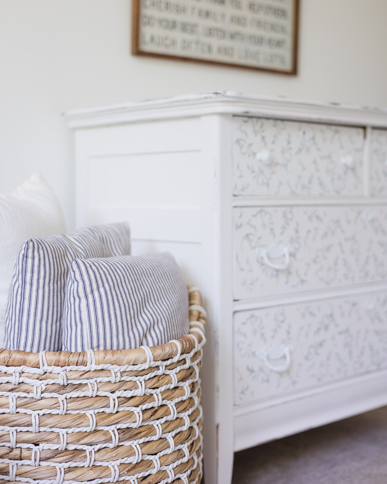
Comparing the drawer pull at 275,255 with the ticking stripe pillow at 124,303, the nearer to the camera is the ticking stripe pillow.
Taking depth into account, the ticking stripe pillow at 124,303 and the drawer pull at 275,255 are 0.48 metres apart.
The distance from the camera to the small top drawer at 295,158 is 1.75 metres.
